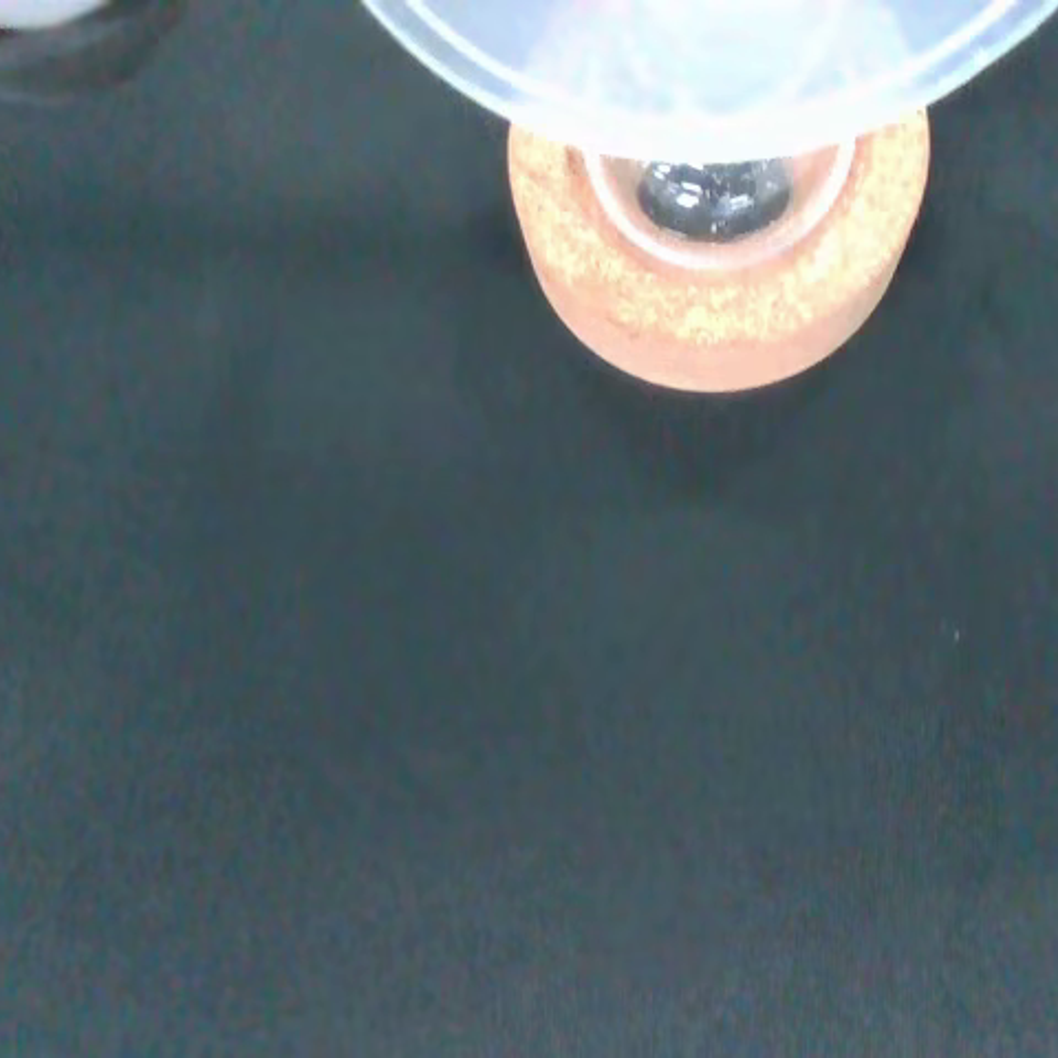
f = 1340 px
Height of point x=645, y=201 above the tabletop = 3.0 cm
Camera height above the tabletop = 26.4 cm
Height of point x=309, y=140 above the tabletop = 0.0 cm
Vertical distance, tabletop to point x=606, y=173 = 3.0 cm
